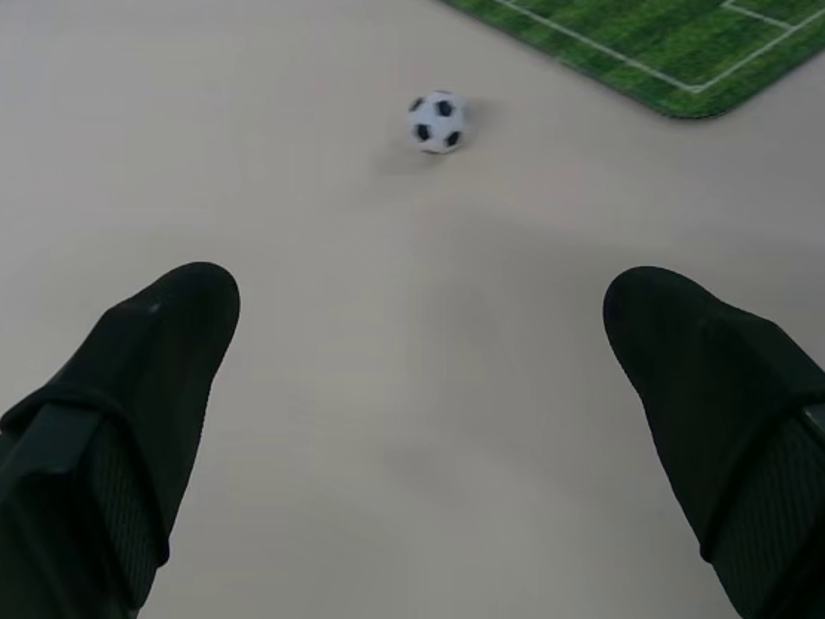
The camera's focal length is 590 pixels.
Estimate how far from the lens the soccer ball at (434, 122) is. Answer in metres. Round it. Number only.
0.22

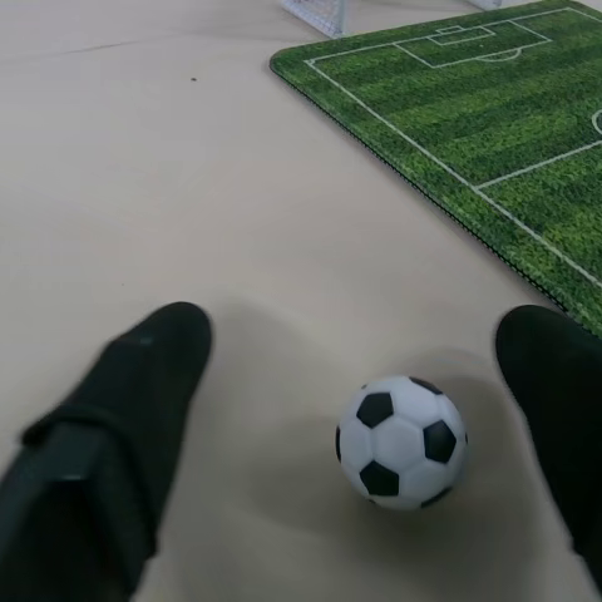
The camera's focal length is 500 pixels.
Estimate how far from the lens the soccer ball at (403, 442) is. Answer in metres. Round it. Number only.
0.08

